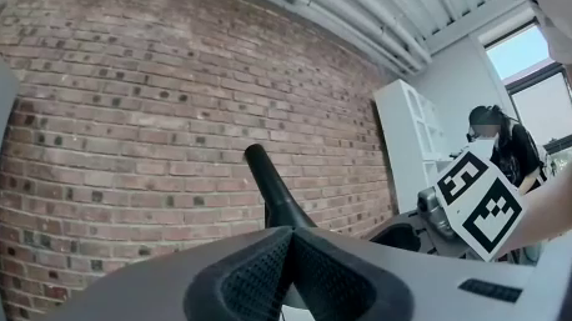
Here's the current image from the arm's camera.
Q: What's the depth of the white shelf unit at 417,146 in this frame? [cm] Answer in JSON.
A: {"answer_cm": 116.7}
